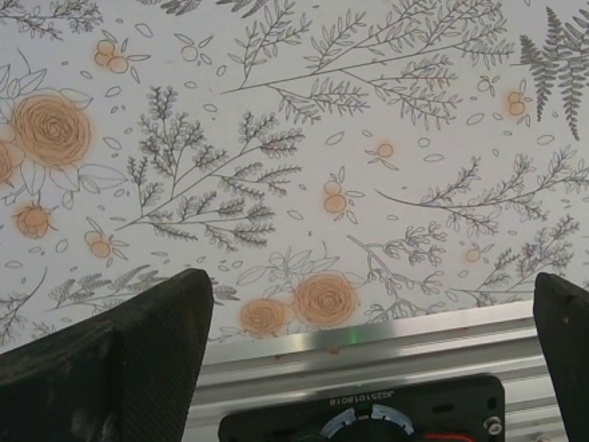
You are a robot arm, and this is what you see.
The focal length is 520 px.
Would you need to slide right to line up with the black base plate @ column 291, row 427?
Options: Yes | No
No
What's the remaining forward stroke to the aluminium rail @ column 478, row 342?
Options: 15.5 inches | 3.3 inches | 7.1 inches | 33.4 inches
3.3 inches
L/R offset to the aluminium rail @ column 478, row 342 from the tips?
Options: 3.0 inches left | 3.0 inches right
3.0 inches right
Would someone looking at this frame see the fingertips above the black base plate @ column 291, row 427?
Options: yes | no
yes
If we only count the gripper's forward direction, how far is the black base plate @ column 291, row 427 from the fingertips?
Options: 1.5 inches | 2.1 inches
1.5 inches
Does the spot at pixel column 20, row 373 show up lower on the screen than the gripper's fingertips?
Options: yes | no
yes
